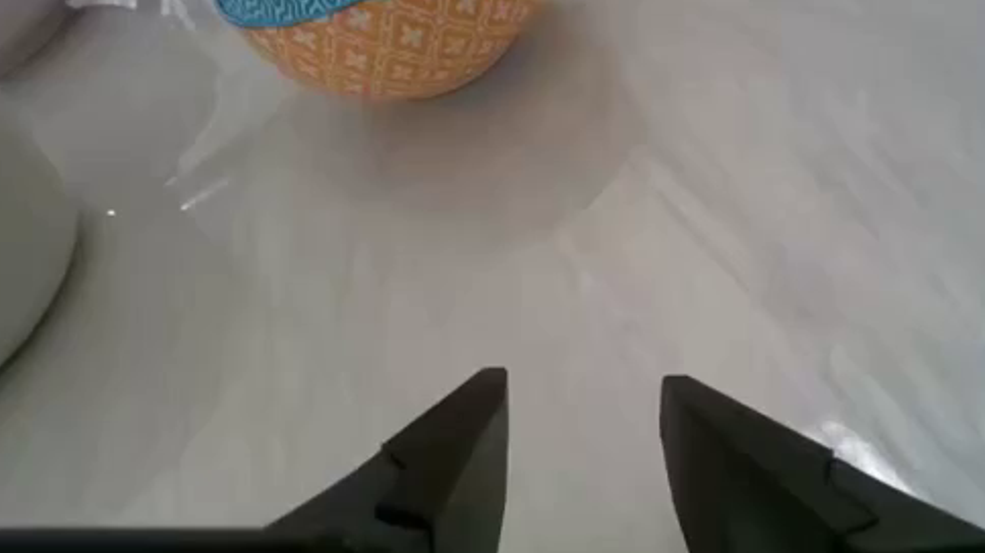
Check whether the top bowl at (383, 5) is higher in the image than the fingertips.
Yes
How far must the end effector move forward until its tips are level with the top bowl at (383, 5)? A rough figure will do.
Approx. 4 in
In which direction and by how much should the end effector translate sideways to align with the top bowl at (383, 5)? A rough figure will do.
2 in to the left
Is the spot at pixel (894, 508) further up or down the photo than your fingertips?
Down
